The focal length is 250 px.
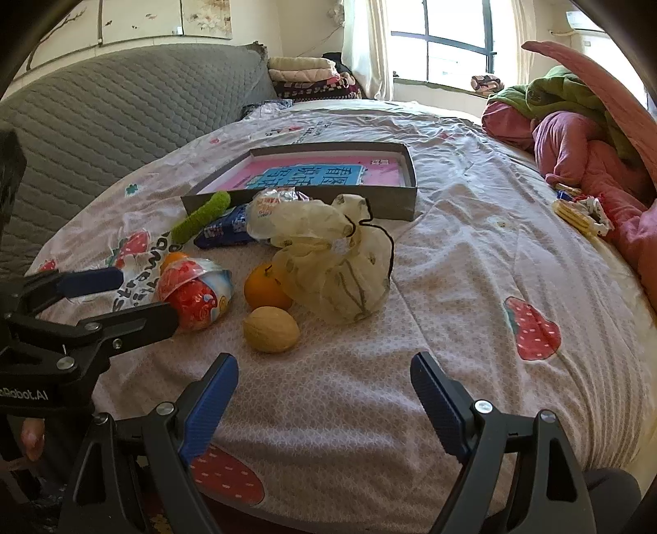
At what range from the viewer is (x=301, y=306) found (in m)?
0.18

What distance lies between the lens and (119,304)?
0.19 m

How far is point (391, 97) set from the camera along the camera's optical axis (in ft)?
6.68

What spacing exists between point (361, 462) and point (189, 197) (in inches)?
13.61

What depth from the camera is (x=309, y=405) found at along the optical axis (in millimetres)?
128

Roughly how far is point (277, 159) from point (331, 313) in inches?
15.82

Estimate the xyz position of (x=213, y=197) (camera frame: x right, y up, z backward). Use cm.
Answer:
(-12.3, 9.8, -24.3)

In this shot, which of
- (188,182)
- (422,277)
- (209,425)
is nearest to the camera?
(209,425)

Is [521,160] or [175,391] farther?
[521,160]

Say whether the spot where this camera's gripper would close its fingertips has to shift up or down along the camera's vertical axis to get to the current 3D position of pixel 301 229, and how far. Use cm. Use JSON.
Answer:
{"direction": "up", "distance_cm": 7.5}

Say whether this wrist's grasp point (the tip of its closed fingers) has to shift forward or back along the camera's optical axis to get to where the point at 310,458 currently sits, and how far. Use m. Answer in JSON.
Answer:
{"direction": "back", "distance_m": 0.019}

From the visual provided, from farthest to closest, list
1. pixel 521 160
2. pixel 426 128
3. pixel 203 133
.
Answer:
pixel 203 133
pixel 426 128
pixel 521 160

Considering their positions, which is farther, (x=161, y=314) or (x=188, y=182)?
(x=188, y=182)

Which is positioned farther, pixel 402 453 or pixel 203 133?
pixel 203 133

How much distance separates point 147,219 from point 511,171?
25.88 inches

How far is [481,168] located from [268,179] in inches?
16.06

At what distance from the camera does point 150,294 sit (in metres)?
0.20

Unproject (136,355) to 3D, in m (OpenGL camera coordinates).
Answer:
(-0.153, -0.055, -0.154)

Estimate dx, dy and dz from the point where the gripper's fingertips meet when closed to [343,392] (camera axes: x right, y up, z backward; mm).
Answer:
(8, -22, -2)

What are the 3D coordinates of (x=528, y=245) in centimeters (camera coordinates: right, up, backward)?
(23.1, 4.8, -21.7)

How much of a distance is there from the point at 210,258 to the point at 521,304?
0.29 metres

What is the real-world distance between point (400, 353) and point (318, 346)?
0.168ft

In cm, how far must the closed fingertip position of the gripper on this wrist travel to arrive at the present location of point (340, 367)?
1.8

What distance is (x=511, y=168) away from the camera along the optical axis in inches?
14.83

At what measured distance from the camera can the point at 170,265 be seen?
150mm

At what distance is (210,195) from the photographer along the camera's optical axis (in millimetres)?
281

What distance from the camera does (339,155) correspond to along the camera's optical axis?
16.68 inches
